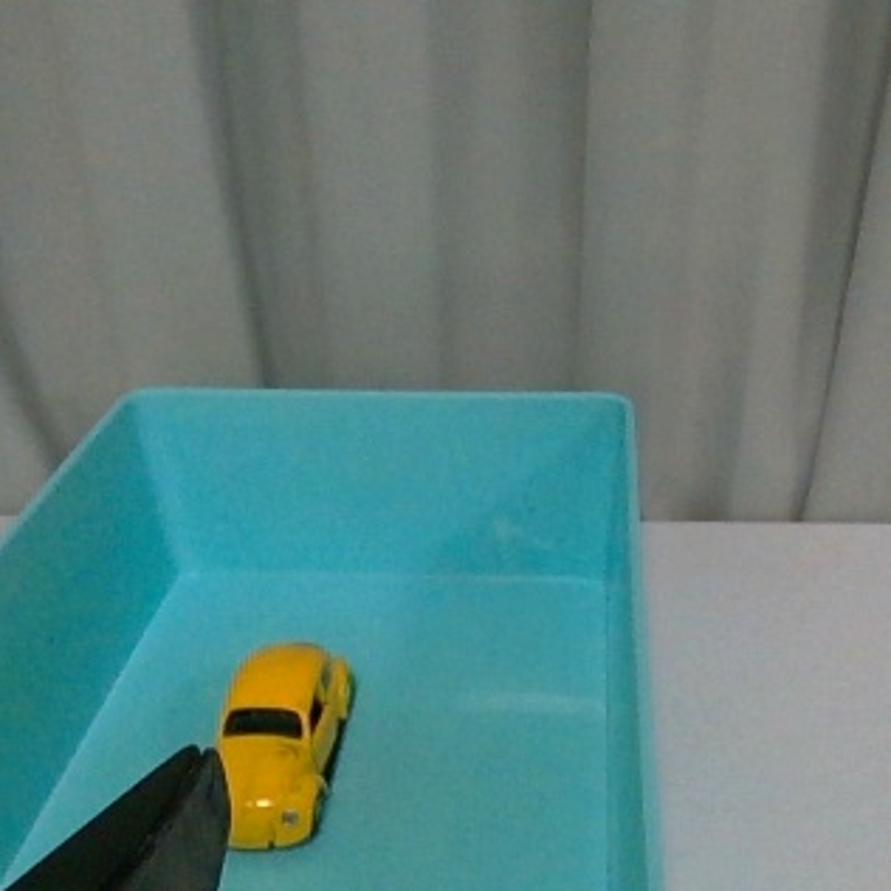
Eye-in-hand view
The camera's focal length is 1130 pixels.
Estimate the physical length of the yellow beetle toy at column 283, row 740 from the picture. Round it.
3 inches

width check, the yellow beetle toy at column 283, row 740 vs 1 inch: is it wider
yes

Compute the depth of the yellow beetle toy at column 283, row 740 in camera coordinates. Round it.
16 inches

